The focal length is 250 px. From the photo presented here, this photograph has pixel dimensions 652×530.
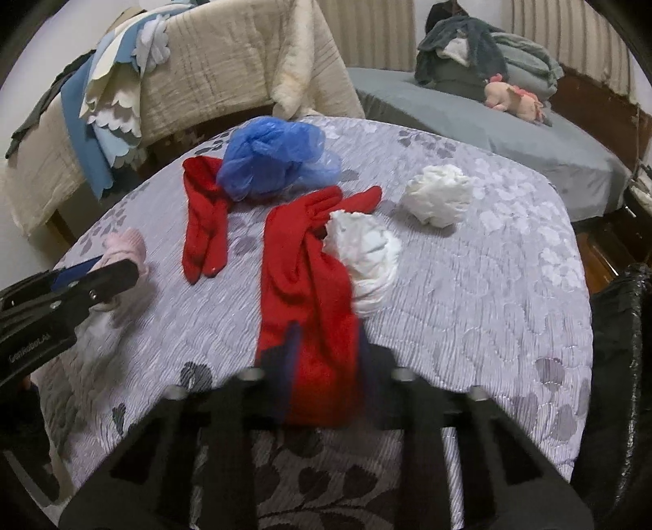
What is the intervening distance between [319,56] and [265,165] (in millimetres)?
400

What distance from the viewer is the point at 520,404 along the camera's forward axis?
0.088m

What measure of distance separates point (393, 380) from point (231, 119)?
0.556 m

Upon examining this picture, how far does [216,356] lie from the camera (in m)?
0.127

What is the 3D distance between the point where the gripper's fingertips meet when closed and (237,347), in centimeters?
5.3

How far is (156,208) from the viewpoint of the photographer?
24.1 centimetres

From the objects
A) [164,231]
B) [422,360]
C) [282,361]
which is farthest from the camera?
[164,231]

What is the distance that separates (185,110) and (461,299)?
559mm

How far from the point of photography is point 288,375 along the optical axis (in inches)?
3.33

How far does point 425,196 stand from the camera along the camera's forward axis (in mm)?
159

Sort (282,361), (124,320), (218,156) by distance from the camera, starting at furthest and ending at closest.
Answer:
(218,156)
(124,320)
(282,361)

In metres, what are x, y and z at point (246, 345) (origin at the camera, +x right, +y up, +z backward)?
(-0.045, -0.044, -0.131)

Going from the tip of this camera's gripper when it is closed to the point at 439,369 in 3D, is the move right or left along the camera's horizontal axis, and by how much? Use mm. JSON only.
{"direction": "right", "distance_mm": 58}

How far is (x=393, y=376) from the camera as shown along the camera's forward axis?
0.261 feet

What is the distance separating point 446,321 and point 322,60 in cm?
53.0

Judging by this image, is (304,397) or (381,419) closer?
(381,419)

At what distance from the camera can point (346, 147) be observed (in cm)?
29.2

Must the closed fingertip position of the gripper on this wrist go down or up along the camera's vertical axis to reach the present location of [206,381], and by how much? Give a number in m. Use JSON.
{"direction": "down", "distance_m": 0.027}

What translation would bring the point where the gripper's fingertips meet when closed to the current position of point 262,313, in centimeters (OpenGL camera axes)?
(-3.7, 1.1, -0.3)

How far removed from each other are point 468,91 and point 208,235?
4.600 ft

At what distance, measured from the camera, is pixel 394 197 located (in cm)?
21.4

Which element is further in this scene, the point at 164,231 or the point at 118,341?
the point at 164,231

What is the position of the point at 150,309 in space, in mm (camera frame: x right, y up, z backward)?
(-131, -31, -150)

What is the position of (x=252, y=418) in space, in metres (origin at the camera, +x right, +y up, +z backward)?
(-0.023, -0.047, -0.065)

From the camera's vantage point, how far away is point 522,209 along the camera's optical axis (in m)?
0.192

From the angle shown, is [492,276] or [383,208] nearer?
[492,276]

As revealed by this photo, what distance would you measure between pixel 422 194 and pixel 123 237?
0.714 ft
